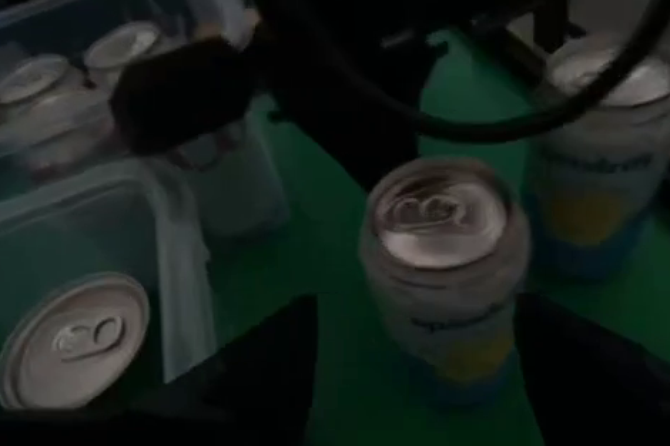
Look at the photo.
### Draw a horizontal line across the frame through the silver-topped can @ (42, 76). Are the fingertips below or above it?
below

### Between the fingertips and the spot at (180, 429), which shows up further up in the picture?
the fingertips

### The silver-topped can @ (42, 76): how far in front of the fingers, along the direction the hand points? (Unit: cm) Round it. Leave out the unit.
22

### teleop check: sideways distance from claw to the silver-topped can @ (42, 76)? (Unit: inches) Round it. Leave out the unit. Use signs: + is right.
-9

